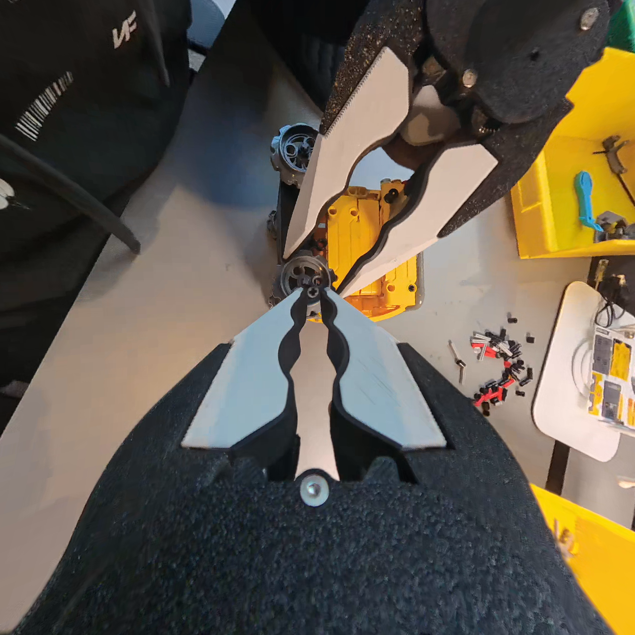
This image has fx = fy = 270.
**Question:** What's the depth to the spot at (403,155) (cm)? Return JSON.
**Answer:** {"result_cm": 17.0}

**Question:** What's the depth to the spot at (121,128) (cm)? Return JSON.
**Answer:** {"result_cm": 20.6}

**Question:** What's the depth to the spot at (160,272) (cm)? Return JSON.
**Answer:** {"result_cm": 25.3}

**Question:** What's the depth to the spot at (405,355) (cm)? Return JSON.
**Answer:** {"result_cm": 9.0}

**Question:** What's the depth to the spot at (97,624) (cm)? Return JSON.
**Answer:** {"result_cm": 3.7}

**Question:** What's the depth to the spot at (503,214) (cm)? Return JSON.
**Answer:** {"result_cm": 36.6}

